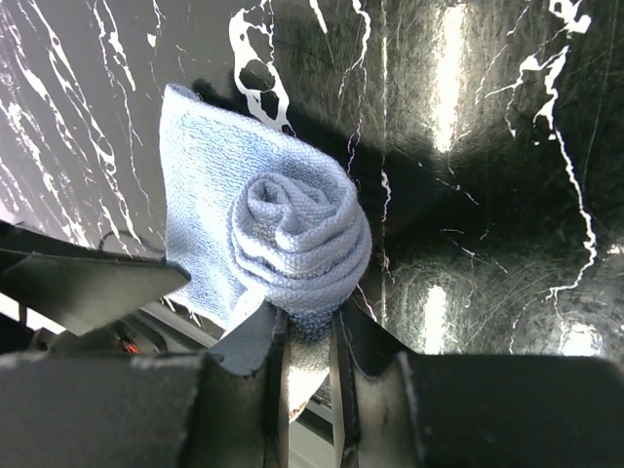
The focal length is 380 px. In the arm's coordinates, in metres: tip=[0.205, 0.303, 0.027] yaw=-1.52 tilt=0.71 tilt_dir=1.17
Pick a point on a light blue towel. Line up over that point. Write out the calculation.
Light blue towel: at (267, 221)
Where the gripper would land: (338, 265)
Offset right in the image: about 0.000 m
Offset up in the image: about 0.039 m
Image right, in the arm's axes = (cos(yaw), sin(yaw)) = (cos(-1.52), sin(-1.52)) = (0.051, -0.999)
Image up, in the arm's axes = (-sin(yaw), cos(yaw)) = (0.999, 0.051)
Move = offset right * image right + offset up * image up = 0.000 * (0.051, -0.999) + 0.039 * (0.999, 0.051) = (0.039, 0.002) m
Target = tip + move = (0.205, 0.303) + (0.039, 0.002) = (0.244, 0.305) m
Length of the move = sqrt(0.039^2 + 0.002^2) = 0.039 m
Lined up to begin with (within 0.02 m)? 0.039 >= 0.02, so no
